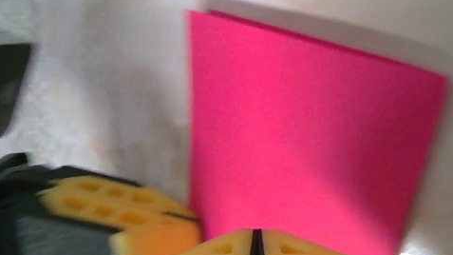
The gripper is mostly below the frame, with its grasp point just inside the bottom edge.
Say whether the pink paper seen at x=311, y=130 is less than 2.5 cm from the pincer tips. no
